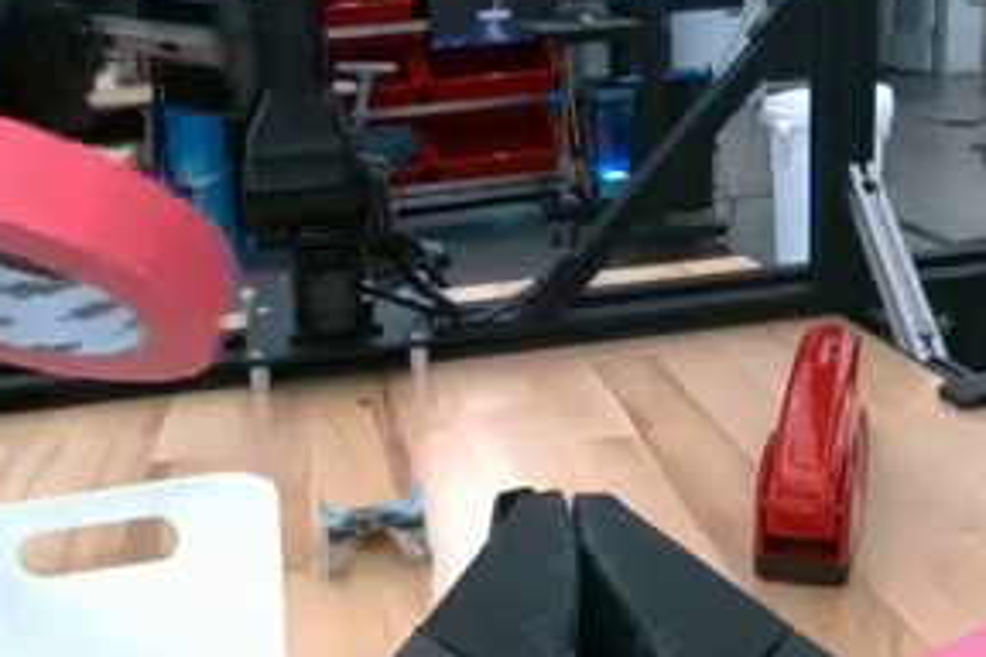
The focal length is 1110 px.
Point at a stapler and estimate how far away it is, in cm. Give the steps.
Pixel: (819, 439)
Opposite edges: (765, 449), (864, 460)
Apparent span = sqrt((864 - 765)**2 + (460 - 449)**2) = 100 px
True span ~ 4.3 cm
Depth = focal length * true span / apparent span = 1110 * 4.3 / 100 = 47.7 cm
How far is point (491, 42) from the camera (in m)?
4.125
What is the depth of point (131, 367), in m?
0.335
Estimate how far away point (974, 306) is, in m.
0.791
